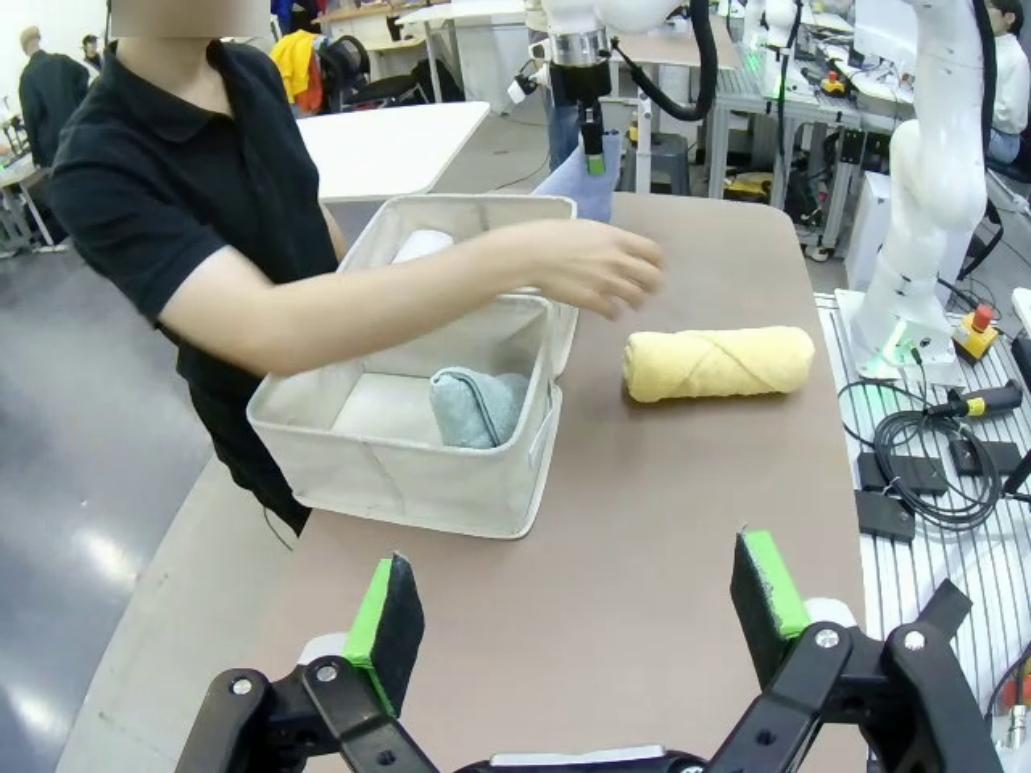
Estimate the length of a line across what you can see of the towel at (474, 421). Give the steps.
Real span ≈ 6.5 cm
Endpoints: (471, 448), (480, 375)
Span in pixels = √((480 − 471)² + (448 − 375)²) = 74 px
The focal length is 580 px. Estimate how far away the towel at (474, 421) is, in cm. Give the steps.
Depth = focal length × real span ÷ span in pixels = 580 × 6.5 ÷ 74 = 50.9 cm
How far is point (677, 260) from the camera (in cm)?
88.5
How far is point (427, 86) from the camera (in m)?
3.65
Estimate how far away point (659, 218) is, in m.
0.98
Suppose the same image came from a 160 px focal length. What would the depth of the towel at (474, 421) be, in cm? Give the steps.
Depth = focal length × real span ÷ span in pixels = 160 × 6.5 ÷ 74 = 14.1 cm
